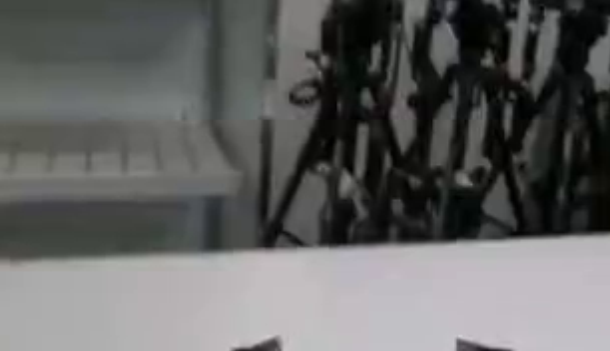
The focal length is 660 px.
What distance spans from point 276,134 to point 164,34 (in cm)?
36.2

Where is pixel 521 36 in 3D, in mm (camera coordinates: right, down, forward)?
(539, -344, 1627)

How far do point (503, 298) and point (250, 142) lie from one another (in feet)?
1.863

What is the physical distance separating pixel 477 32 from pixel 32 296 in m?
1.074

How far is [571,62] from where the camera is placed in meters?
1.455

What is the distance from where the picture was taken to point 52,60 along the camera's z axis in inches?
51.88

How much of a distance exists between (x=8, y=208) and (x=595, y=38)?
4.237 feet

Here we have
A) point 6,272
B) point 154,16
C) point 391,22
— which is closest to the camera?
point 6,272

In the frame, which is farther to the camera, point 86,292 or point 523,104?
point 523,104

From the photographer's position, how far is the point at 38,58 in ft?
4.296

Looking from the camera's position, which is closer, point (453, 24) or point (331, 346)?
point (331, 346)

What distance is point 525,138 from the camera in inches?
64.85

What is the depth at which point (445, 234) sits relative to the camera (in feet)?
4.449

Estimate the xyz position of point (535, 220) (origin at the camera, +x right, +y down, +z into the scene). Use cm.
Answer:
(55.3, 10.8, 155.3)

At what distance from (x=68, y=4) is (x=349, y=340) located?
1035 millimetres

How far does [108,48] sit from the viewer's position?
1.340 metres

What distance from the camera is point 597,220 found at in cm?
141.3

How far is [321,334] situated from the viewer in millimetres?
512

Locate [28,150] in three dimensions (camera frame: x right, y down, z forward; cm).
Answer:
(-47.1, -4.2, 114.4)

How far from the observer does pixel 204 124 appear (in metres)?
1.391

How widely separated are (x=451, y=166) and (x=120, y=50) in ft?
2.347

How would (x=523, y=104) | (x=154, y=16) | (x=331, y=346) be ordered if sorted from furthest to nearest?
(x=523, y=104), (x=154, y=16), (x=331, y=346)

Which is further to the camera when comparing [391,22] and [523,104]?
[523,104]
